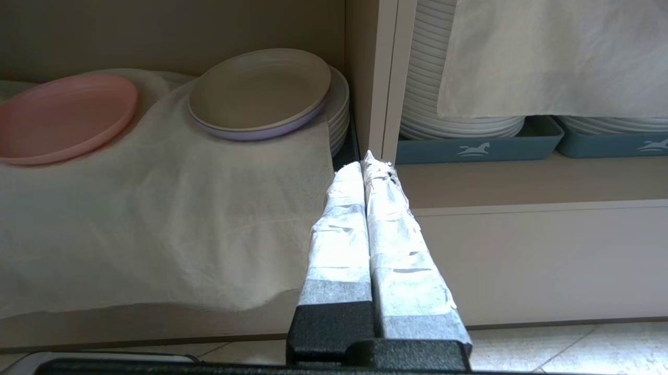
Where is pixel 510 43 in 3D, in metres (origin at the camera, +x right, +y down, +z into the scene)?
(0.194, -0.162, 0.370)

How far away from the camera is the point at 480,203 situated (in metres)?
0.424

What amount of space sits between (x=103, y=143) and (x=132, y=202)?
0.090 m

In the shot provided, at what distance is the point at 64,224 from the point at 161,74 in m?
0.260

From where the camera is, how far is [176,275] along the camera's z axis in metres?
0.442

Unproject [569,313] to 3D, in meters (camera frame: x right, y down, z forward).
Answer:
(0.453, 0.245, 0.643)

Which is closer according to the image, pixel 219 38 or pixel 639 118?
pixel 639 118

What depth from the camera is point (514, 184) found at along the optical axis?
0.449m

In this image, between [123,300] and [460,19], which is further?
[123,300]

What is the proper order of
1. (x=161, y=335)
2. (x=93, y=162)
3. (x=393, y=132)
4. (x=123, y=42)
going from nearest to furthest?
(x=393, y=132) < (x=93, y=162) < (x=123, y=42) < (x=161, y=335)

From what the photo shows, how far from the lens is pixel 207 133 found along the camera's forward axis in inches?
16.00

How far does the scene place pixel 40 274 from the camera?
44.7cm

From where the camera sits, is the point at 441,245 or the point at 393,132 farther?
the point at 441,245

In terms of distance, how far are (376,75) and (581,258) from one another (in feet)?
1.519

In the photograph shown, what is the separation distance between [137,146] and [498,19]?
443 mm

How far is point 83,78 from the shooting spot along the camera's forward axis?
19.83 inches

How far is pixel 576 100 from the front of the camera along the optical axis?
1.389ft

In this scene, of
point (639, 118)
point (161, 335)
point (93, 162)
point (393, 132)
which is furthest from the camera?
point (161, 335)

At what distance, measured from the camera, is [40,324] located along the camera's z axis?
1.941 ft

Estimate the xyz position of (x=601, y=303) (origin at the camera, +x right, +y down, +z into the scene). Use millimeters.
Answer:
(502, 219, 624)

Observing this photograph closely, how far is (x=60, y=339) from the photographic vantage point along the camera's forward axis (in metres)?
0.631

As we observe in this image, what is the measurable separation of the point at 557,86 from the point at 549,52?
0.172ft

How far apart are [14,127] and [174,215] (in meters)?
0.271
